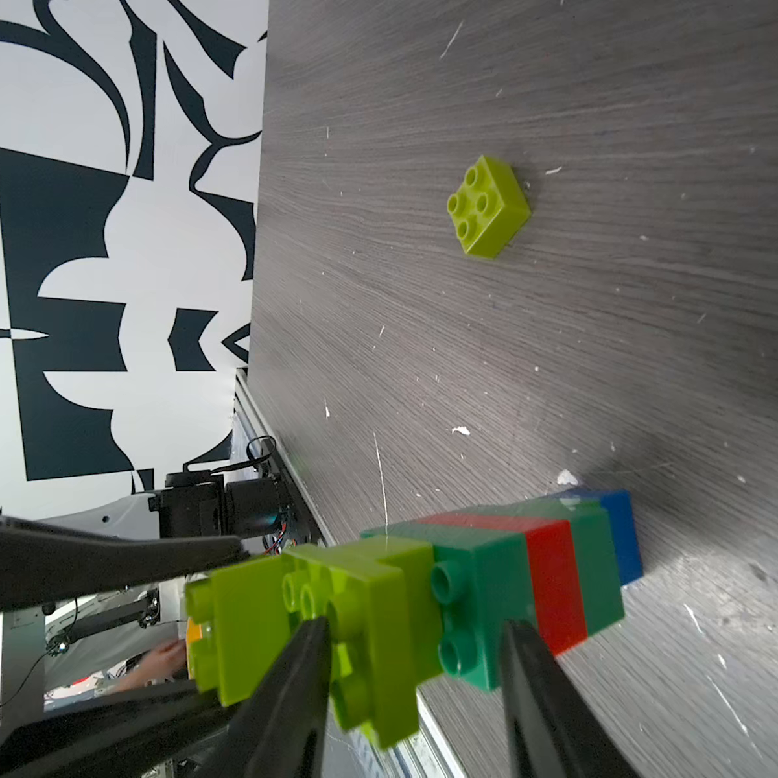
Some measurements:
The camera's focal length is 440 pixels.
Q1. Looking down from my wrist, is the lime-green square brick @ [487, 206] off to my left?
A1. No

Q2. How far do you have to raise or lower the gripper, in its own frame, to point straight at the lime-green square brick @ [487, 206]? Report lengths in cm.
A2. Move 6.9 cm up.

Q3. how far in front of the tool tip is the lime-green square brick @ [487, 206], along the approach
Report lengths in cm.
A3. 15.9 cm more.

